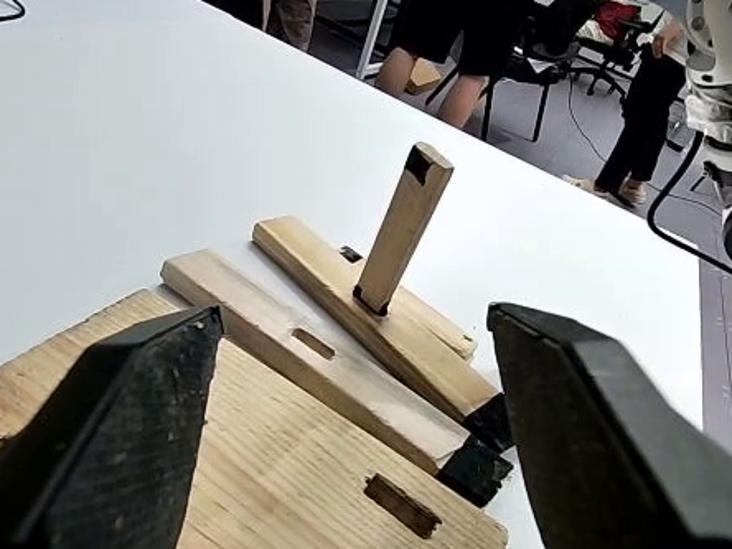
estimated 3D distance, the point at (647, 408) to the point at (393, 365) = 24.8 cm.
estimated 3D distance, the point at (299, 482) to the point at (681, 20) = 29.8 cm.
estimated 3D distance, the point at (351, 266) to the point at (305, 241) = 3.9 cm.
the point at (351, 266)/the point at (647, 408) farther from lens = The point at (351, 266).
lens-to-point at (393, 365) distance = 30.5 cm.
